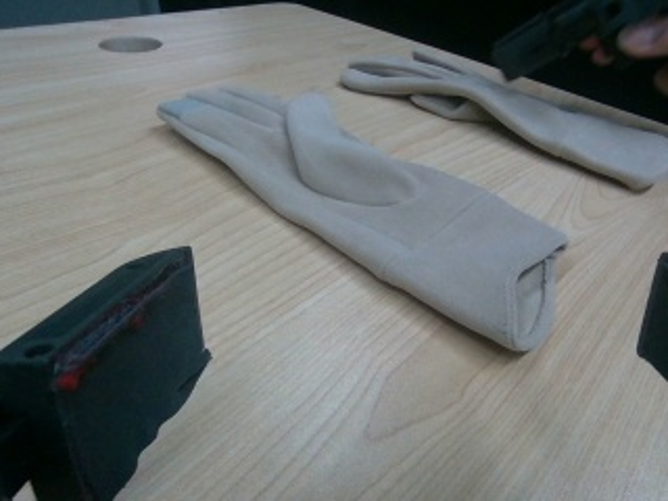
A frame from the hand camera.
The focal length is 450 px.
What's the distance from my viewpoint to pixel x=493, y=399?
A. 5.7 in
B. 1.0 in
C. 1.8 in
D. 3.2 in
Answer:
A
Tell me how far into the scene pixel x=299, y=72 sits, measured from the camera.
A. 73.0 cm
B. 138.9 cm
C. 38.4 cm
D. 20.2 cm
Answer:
C
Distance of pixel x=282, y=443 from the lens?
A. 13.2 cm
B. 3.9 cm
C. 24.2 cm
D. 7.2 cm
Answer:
A
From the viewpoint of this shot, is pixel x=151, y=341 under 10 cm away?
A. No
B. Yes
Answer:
B
